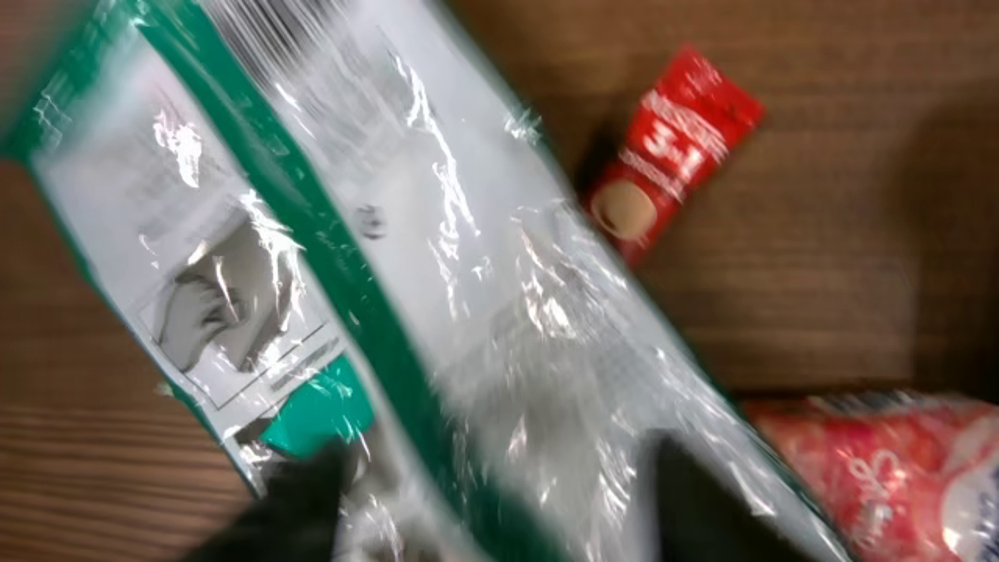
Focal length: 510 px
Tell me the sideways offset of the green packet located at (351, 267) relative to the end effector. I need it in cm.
4.2 cm to the left
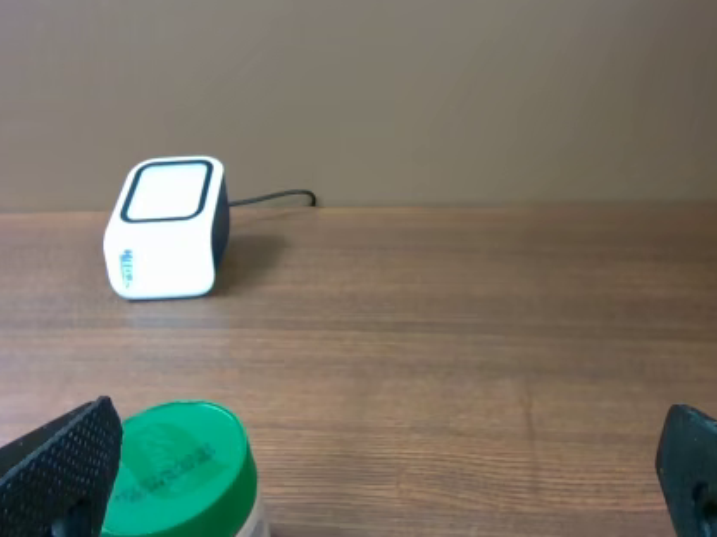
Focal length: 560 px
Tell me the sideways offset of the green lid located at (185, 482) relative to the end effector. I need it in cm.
7.5 cm to the left
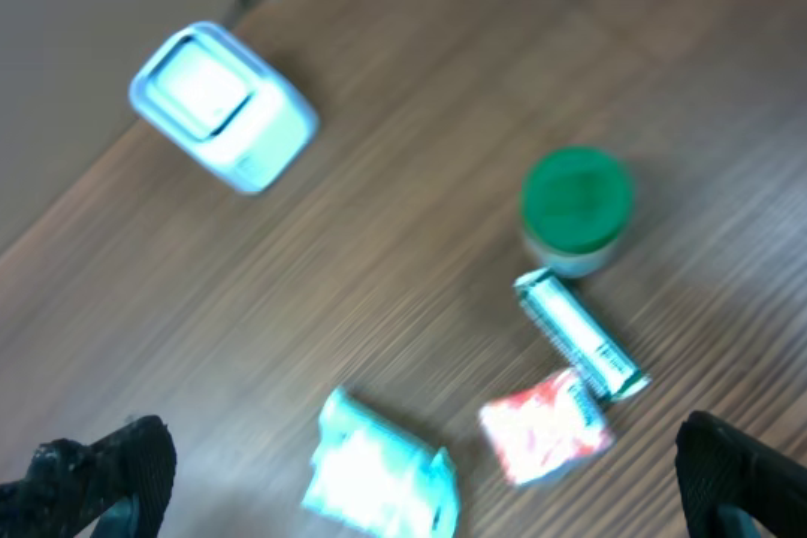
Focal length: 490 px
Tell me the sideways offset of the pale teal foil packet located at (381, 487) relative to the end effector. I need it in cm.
3.0 cm to the left
